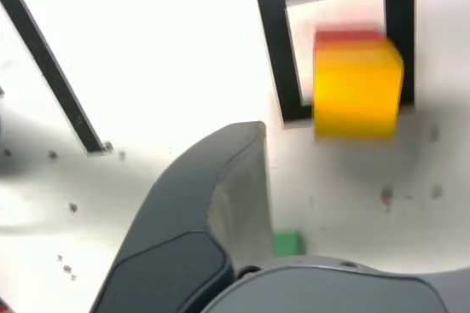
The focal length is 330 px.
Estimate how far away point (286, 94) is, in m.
0.25
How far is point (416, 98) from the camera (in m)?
0.24
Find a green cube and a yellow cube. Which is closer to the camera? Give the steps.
Green cube: pixel (287, 243), depth ≈ 31.8 cm
Yellow cube: pixel (356, 88), depth ≈ 16.7 cm
Comparison: 16.7 < 31.8
Closer to the camera: yellow cube
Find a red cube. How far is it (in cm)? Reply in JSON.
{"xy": [348, 35], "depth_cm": 21.4}
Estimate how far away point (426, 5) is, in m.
0.21
